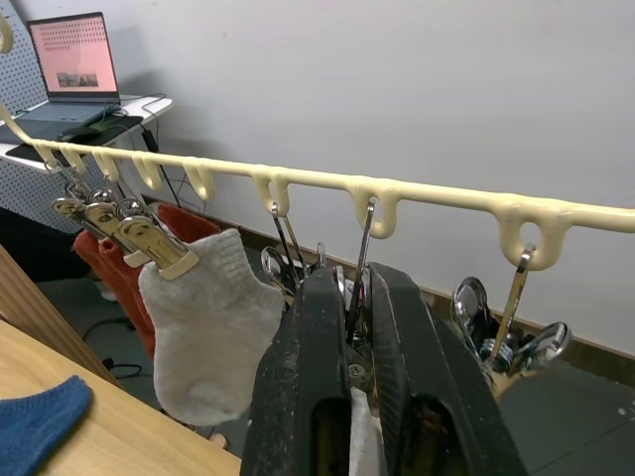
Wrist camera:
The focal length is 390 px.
<question>Tell me which of point (24, 393) and point (307, 295) sits nearer to the lens.</question>
<answer>point (307, 295)</answer>
<question>Tell me whether point (510, 34) is closer to the camera than point (248, 279). (yes/no)</question>
<answer>No</answer>
<question>Where along the depth axis is point (61, 381), counting from the camera? Use millimetres.</question>
<answer>383</answer>
<question>What's the depth to point (180, 424)? Use millimetres.</question>
<answer>337</answer>
<question>What is the direct line distance between point (61, 381) and point (510, 34)? Use millimetres.</question>
<answer>829</answer>
<question>Checking: how far is point (474, 29) from my camera right now? Use millimetres.</question>
<answer>697</answer>
